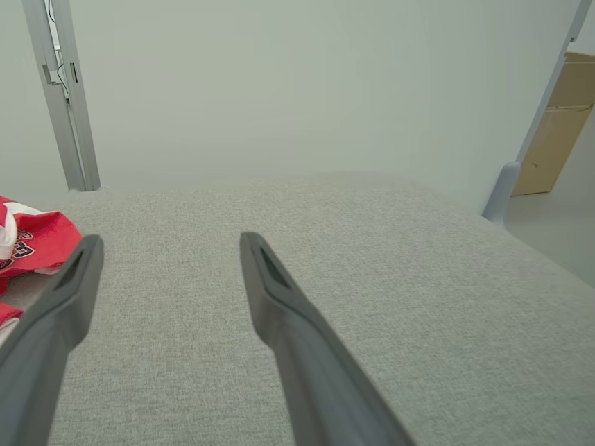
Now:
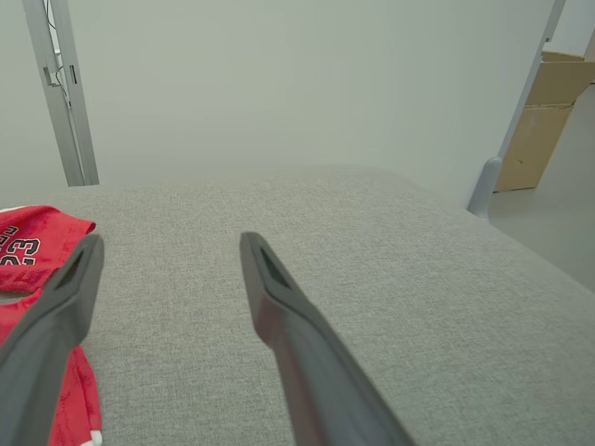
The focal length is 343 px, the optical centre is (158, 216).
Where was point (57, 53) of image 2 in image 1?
[57, 49]
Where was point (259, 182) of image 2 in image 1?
[271, 190]
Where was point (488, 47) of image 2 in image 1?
[510, 47]
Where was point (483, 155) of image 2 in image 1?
[501, 160]
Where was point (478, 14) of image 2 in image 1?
[500, 11]
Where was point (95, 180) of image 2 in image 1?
[96, 182]
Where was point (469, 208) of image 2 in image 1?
[484, 214]
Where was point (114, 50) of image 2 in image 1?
[117, 47]
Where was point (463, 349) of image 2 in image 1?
[509, 396]
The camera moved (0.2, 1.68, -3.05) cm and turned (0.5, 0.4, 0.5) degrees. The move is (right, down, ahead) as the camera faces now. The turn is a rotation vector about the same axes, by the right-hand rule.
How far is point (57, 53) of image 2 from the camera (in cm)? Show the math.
In image 1: (57, 49)
Lens distortion: small
With the camera's turn undone = (57, 49) rotated by (-0.5, -0.4, -0.5) degrees = (53, 53)
Parallax in x = 53 - 57 = -4 px, too small to triangulate
Depth by eye ≈ 67.3 cm
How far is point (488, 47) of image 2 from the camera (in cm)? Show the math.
In image 1: (510, 47)
Lens distortion: too large to triangulate
Depth by eye ≈ 68.2 cm
